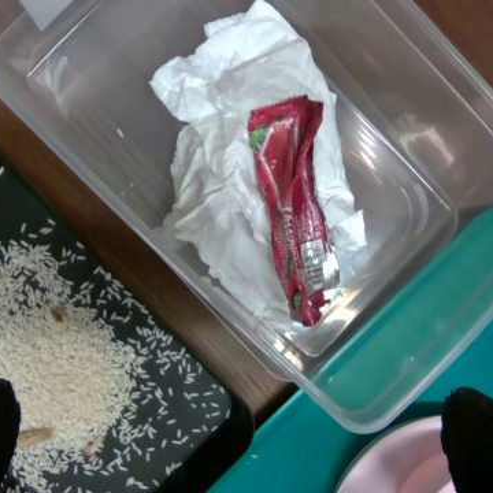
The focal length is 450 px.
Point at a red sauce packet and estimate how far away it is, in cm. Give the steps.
Position in the image: (284, 123)
Edges: (284, 102), (302, 323)
Apparent size = √((302 - 284)² + (323 - 102)²) = 222 px
Real size ≈ 13.5 cm
Distance from the camera = focal length · real size / apparent size = 450 · 13.5 / 222 = 27.4 cm
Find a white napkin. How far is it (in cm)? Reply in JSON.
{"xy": [251, 69], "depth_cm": 28.9}
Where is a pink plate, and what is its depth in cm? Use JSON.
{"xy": [400, 466], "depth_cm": 33.3}
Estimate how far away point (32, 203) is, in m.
0.308
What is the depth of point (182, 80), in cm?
30.4
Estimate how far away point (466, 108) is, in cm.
25.4
